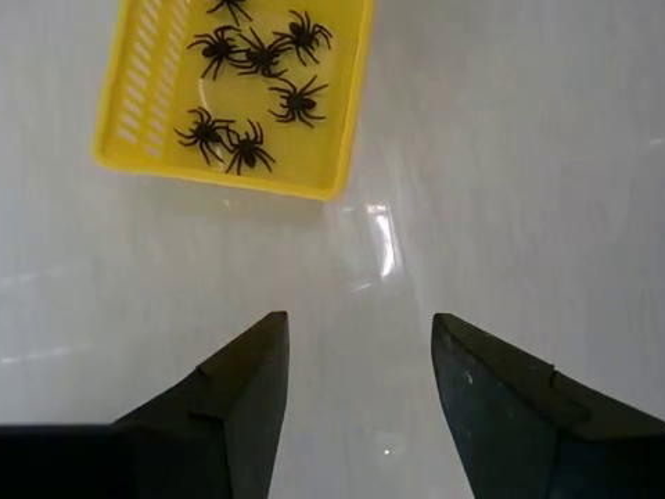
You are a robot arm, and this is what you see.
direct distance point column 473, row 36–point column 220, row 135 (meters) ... 0.157
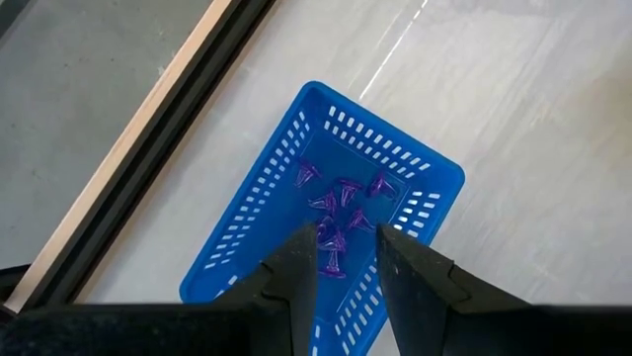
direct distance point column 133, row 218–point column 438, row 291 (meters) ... 0.247
